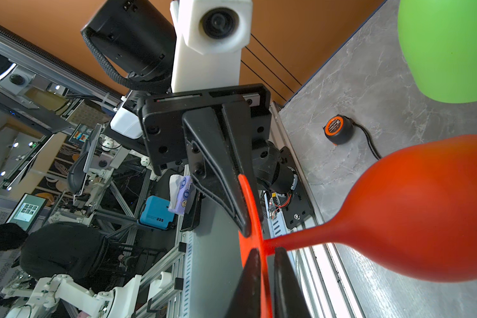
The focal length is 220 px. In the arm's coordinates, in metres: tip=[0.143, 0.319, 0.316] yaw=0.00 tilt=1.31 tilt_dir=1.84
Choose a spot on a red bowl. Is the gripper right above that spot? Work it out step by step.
Red bowl: at (448, 212)
Going straight down, the gripper lands at: (441, 309)
Offset right in the picture ~ 0.067 m
Offset up in the picture ~ 0.017 m
Picture right, in the arm's axes = (cos(yaw), sin(yaw)) = (cos(0.00), sin(0.00)) = (1.000, 0.000)
Picture up, in the arm's axes = (-sin(yaw), cos(yaw)) = (0.000, 1.000)
Move = offset right * picture right + offset up * picture up = 0.067 * (1.000, 0.000) + 0.017 * (0.000, 1.000) = (0.067, 0.017) m
Target = tip + move = (0.143, 0.319) + (0.067, 0.017) = (0.210, 0.336) m
Length of the move = sqrt(0.067**2 + 0.017**2) = 0.069 m
Lined up (within 0.02 m)? 0.069 >= 0.02, so no
